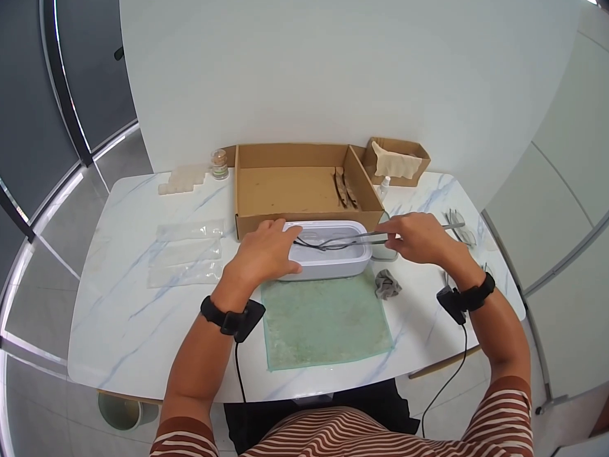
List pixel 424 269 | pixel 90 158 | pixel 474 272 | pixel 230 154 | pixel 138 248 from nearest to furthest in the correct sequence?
pixel 474 272, pixel 138 248, pixel 424 269, pixel 230 154, pixel 90 158

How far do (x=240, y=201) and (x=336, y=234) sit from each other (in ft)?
0.876

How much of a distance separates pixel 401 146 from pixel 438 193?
20.8 cm

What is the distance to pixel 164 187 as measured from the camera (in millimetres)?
606

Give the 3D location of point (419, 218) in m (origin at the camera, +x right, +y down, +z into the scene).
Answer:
(0.185, -0.017, 0.377)

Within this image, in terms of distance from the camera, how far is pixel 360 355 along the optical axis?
420 millimetres

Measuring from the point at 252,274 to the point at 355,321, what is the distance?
0.247 m

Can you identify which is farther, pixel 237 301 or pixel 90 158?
pixel 90 158

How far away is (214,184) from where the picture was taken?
25.65 inches

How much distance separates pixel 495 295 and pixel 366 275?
0.934 ft

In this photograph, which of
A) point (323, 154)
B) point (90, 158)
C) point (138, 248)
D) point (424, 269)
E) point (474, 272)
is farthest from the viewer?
point (90, 158)

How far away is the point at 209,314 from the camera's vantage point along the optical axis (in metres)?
0.314

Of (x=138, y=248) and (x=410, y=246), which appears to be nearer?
(x=410, y=246)

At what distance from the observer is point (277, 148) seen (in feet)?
2.333

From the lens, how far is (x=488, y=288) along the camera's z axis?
29.5 cm

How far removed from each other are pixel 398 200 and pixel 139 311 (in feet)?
2.409

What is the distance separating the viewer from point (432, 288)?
1.752 feet

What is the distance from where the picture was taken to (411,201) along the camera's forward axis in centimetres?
71.3

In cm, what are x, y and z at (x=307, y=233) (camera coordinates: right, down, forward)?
(0.7, 1.0, 51.8)

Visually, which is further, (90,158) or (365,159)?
(90,158)

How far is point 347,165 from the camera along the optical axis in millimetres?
698

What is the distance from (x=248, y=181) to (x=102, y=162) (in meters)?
2.158

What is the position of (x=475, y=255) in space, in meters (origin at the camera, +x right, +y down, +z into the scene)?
(0.497, 0.075, 0.602)
